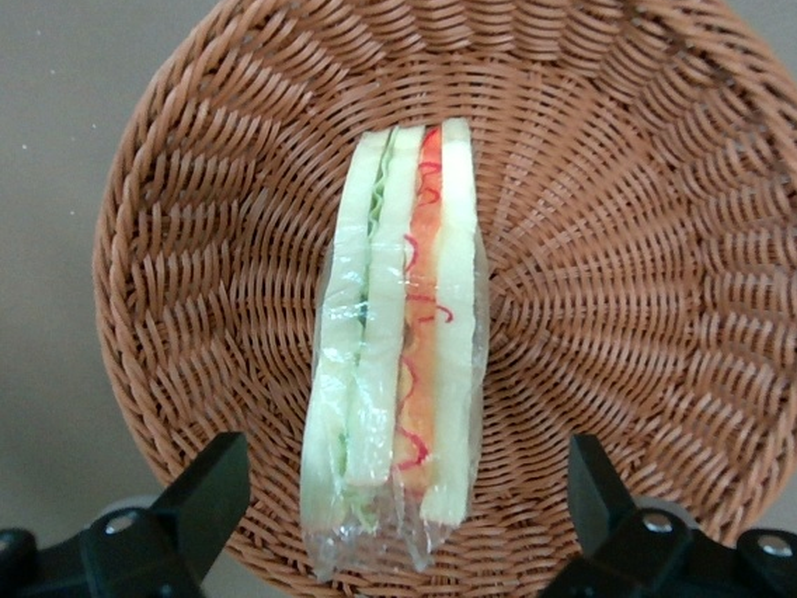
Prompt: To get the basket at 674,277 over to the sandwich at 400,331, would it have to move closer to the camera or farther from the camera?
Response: closer

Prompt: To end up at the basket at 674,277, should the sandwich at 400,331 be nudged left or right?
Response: right

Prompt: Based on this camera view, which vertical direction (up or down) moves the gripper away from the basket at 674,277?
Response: down

